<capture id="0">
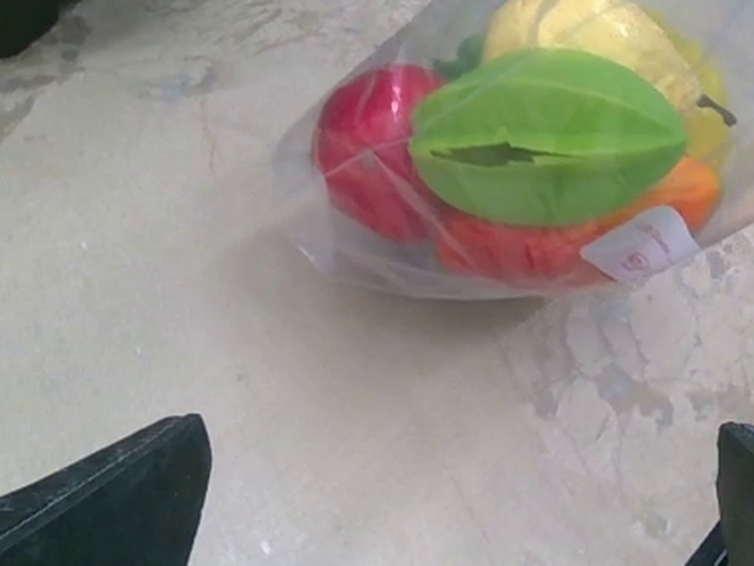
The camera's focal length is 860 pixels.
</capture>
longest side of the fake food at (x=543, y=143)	9.7cm
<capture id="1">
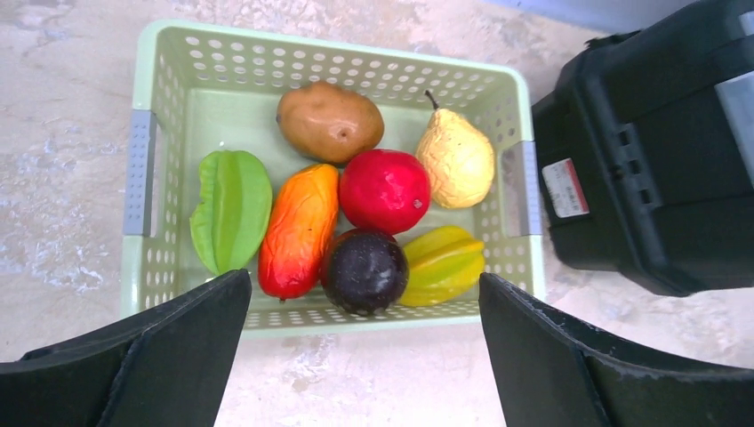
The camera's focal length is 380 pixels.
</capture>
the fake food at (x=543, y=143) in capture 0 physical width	6.2cm
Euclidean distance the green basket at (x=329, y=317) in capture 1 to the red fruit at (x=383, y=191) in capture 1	10.1cm
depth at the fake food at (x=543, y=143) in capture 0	29.1cm
